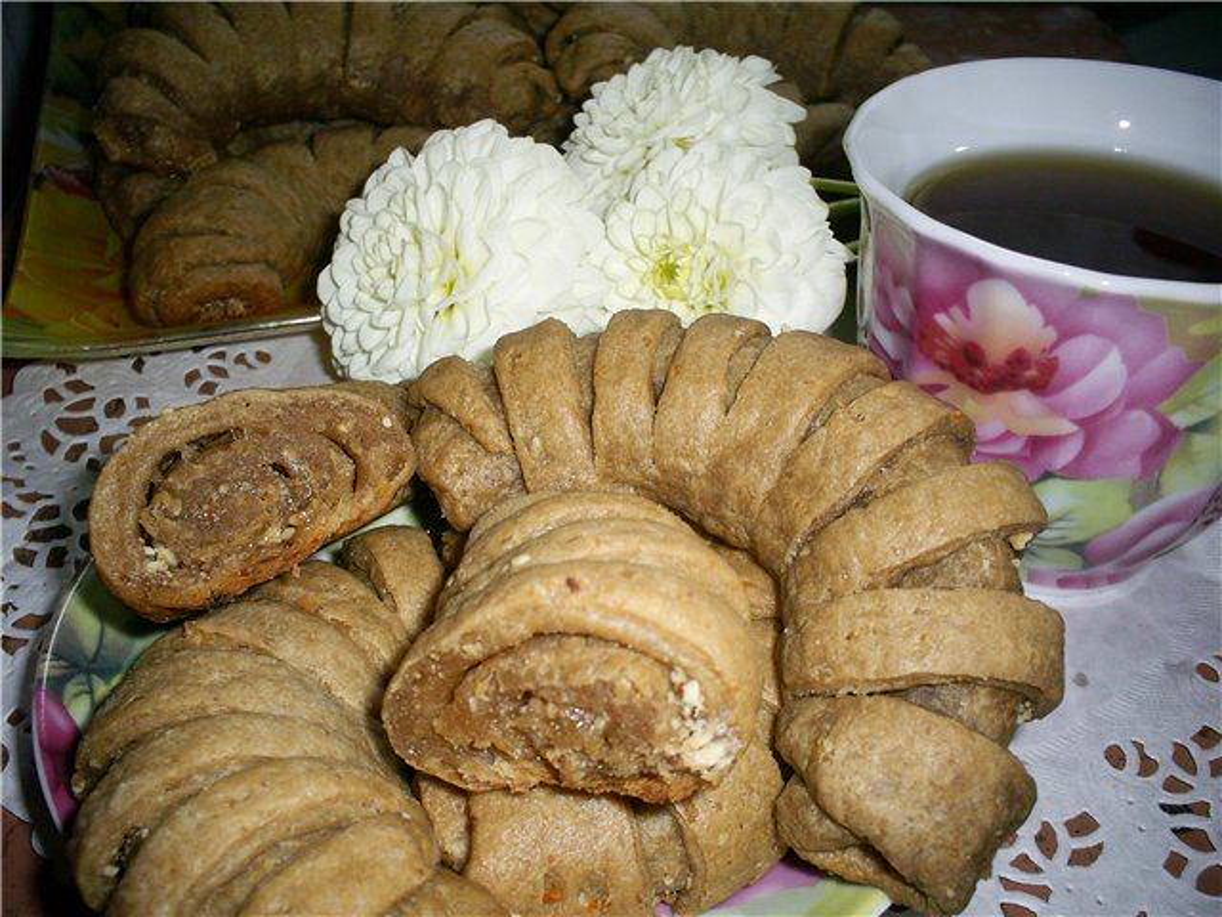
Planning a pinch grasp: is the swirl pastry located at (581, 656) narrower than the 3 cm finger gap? Nope
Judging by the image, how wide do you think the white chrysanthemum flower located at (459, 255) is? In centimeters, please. 6.3
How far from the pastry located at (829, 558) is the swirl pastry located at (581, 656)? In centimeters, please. 5.4
